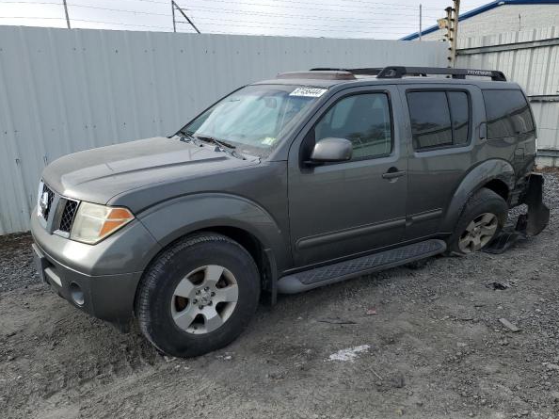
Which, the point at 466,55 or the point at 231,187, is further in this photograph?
the point at 466,55

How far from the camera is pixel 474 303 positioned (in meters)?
3.82

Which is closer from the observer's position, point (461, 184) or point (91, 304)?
point (91, 304)

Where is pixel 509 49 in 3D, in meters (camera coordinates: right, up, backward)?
(4.85, 3.37, -9.68)

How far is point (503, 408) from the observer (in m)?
2.56

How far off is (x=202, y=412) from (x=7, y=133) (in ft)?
15.7

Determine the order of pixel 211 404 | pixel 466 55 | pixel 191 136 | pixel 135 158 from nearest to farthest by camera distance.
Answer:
pixel 211 404
pixel 135 158
pixel 191 136
pixel 466 55

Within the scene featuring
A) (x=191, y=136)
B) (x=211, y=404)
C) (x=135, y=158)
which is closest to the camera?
(x=211, y=404)

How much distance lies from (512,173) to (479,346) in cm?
236

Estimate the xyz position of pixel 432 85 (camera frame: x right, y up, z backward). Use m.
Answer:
(1.39, 1.13, -4.19)

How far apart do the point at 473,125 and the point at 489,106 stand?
1.19 feet

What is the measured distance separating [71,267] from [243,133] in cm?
167

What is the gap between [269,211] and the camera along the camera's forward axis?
3.29m

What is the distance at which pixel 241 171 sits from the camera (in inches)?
124

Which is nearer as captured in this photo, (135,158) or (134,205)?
(134,205)

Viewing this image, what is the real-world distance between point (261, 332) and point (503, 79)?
3.83 metres

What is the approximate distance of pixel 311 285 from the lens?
3.47 metres

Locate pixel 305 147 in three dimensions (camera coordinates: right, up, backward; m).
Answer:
(0.19, 0.46, -3.41)

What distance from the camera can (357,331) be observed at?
341cm

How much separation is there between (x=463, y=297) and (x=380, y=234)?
890 millimetres

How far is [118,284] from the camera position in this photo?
8.99ft

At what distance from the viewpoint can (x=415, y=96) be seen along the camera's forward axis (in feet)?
13.3

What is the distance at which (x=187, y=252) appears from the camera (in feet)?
9.57
